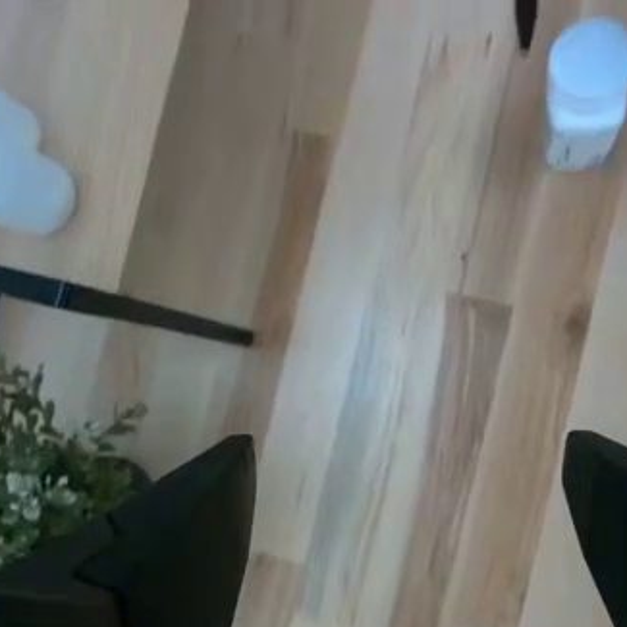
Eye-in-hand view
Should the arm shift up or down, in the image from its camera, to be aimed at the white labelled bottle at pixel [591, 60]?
up
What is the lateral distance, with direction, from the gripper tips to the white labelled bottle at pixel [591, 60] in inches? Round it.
4 right
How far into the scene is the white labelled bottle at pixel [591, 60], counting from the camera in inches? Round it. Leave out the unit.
11
